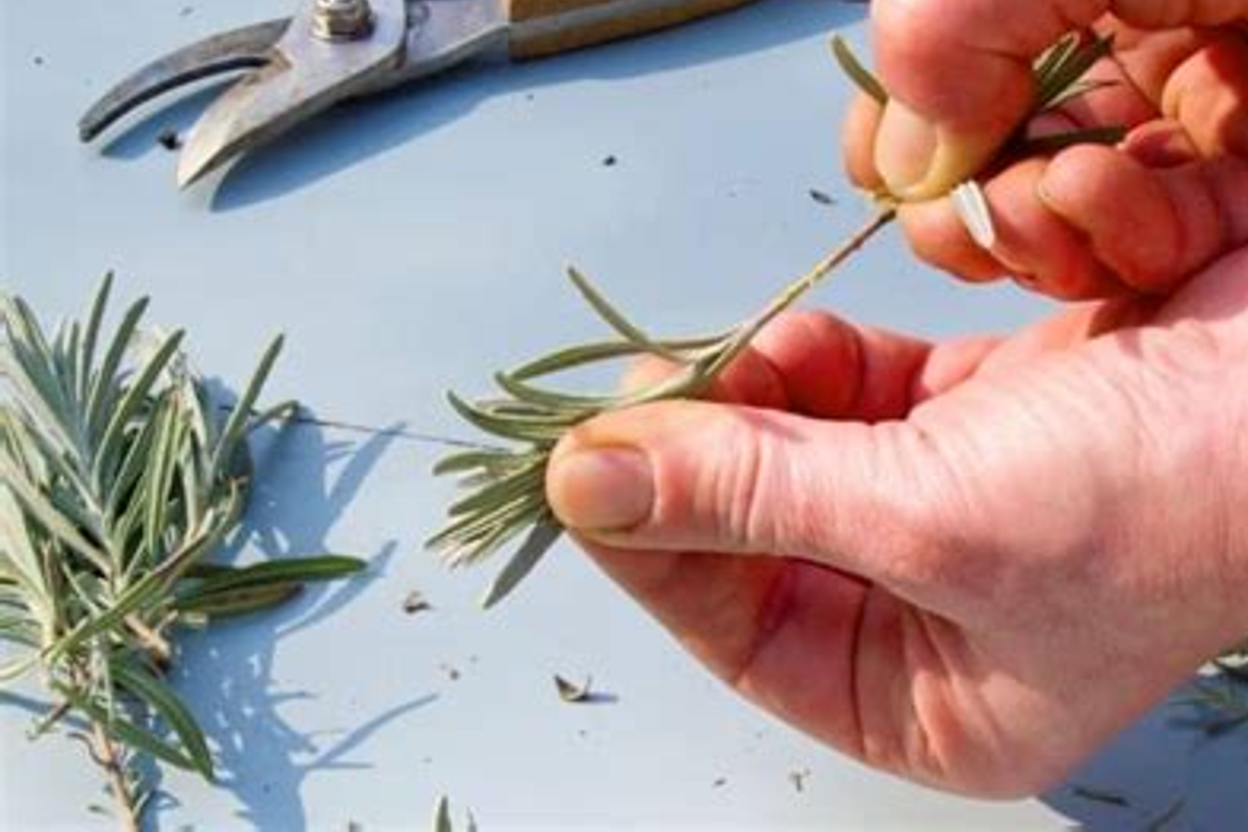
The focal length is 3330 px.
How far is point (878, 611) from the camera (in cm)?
55.5
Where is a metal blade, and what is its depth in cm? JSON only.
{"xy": [182, 71], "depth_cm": 65.6}
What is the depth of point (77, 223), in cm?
64.1
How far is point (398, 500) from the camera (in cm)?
59.7
